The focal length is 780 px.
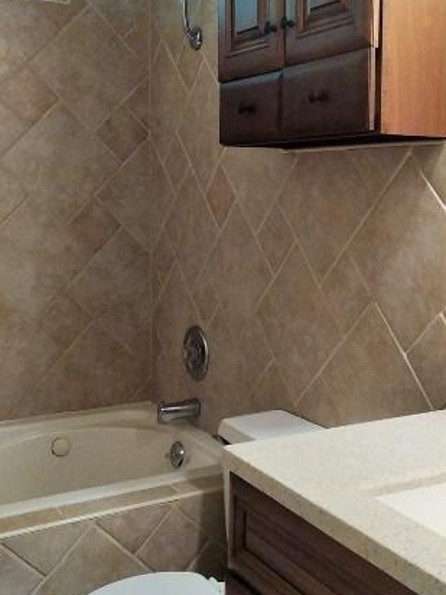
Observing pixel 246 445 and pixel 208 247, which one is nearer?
pixel 246 445

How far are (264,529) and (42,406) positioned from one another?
6.28 ft

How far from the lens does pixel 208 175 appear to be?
265 centimetres

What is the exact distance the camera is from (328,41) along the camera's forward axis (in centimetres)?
156

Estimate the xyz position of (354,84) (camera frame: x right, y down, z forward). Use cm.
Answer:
(26, -42, 150)

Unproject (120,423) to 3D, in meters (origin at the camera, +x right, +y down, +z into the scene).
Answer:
(-0.38, 0.47, 3.00)

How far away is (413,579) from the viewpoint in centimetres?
89

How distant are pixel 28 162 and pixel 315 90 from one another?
1539 mm

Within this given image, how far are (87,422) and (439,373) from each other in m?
1.69

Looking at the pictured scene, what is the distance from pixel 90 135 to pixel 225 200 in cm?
73

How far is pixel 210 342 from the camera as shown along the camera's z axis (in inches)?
105

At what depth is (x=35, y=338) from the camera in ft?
9.68

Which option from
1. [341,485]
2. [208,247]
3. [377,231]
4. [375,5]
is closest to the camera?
[341,485]

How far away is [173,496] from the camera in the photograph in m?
2.19

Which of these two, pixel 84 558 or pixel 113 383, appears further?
pixel 113 383

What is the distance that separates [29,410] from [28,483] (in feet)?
0.85

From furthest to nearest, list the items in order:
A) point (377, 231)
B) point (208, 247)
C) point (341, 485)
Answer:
1. point (208, 247)
2. point (377, 231)
3. point (341, 485)

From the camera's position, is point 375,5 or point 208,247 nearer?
point 375,5

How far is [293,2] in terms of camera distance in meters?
1.65

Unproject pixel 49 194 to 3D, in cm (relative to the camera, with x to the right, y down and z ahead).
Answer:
(-64, -38, 291)

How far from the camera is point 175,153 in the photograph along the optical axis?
2875 millimetres

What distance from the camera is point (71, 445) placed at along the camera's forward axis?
9.64 ft

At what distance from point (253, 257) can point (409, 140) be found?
825 millimetres
